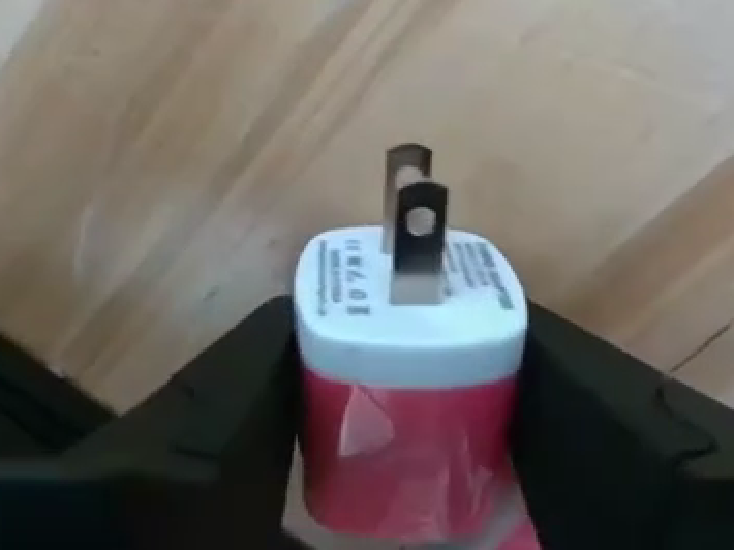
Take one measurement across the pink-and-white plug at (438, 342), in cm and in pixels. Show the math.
Physical size ≈ 2.7 cm
Endpoints: (301, 348), (524, 339)
Apparent size = √((524 − 301)² + (348 − 339)²) = 223 px
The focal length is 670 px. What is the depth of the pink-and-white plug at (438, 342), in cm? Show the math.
Distance = focal length × physical size / apparent size = 670 × 2.7 / 223 = 8.1 cm
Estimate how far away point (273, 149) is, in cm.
9.6
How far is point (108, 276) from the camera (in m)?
0.11
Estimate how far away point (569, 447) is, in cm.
7.7
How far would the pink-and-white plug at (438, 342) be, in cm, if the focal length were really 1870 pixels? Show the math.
Distance = focal length × physical size / apparent size = 1870 × 2.7 / 223 = 22.6 cm
